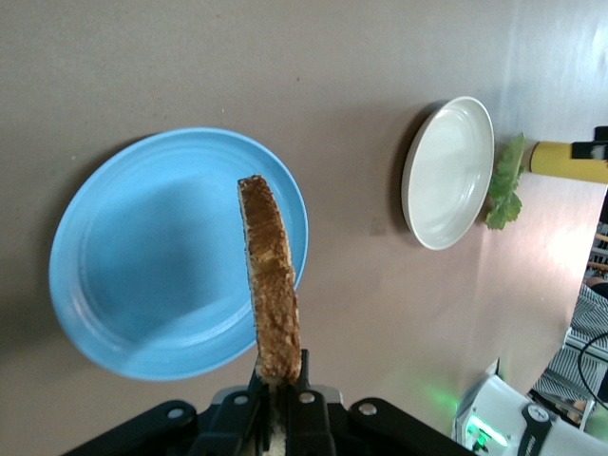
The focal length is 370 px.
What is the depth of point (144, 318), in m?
0.28
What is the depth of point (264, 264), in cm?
12.0
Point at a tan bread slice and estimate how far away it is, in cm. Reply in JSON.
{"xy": [271, 273], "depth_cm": 12.0}
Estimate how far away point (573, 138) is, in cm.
80.5
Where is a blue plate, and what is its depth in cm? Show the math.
Position in the image: (148, 270)
Opposite edges: (96, 362), (256, 142)
Apparent size = √((256 - 96)² + (362 - 142)²) = 272 px
Physical size ≈ 19.4 cm
Distance from the camera = focal length × physical size / apparent size = 370 × 19.4 / 272 = 26.4 cm
